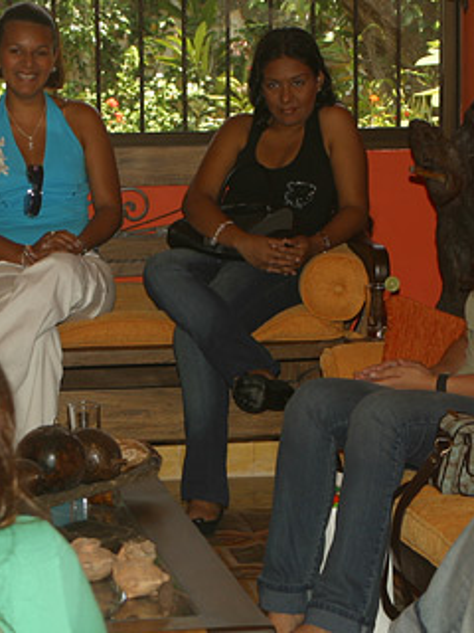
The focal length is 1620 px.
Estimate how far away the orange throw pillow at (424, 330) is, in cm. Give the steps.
Edge pixels: (385, 330), (465, 330)
True span ≈ 19.5 cm
Apparent span = 465 - 385 = 80 px
Distance from the camera = focal length × true span / apparent span = 1620 × 19.5 / 80 = 394.9 cm
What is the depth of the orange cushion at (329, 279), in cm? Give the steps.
Edge pixels: (343, 245), (343, 322)
True span ≈ 20.8 cm
Apparent span = 322 - 245 = 77 px
Distance from the camera = focal length × true span / apparent span = 1620 × 20.8 / 77 = 437.6 cm
